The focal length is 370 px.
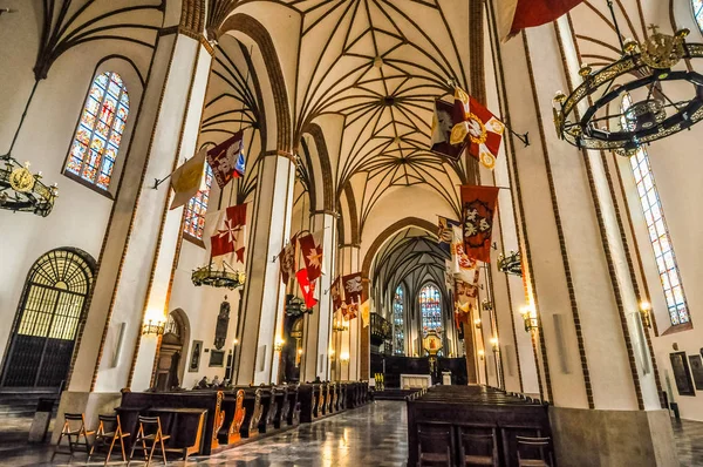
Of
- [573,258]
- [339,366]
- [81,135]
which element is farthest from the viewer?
[339,366]

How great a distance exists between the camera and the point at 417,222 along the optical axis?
1008 inches

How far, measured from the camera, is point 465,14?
1191cm

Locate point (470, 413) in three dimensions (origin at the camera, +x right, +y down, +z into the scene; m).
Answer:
(1.85, 2.79, 5.77)

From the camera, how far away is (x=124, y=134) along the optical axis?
13.3 metres

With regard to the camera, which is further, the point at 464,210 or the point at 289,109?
the point at 289,109

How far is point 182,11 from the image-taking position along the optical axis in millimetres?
8406

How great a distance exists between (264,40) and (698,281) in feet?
49.6

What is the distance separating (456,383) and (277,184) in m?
26.6

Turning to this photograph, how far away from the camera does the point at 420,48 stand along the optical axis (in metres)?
14.2

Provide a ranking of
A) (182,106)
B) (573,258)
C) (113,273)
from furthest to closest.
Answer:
(182,106)
(113,273)
(573,258)

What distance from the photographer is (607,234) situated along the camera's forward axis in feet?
17.9

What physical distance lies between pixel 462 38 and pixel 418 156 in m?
9.62

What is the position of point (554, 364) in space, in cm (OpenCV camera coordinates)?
(302, 194, 552)

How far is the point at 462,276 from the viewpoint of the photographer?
12.1 metres

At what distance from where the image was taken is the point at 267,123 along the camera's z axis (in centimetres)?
1371

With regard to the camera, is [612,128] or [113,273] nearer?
[113,273]

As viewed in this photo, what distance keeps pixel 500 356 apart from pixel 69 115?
15.1 metres

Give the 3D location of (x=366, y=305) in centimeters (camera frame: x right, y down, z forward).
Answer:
(78, 382, 1969)

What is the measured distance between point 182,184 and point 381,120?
13.8 meters

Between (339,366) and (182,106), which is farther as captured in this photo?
(339,366)

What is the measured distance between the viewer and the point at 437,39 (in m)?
13.4

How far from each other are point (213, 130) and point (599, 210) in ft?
53.4
